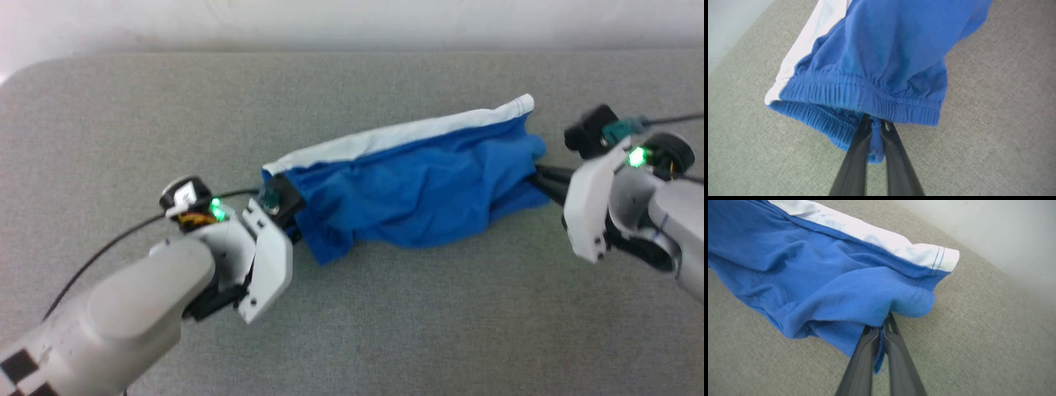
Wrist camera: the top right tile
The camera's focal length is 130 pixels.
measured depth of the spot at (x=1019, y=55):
13.4 cm
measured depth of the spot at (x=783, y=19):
17.6 cm
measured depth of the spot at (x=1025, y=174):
12.4 cm
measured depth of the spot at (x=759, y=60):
17.1 cm
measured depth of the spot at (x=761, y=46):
17.4 cm
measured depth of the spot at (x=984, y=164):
12.5 cm
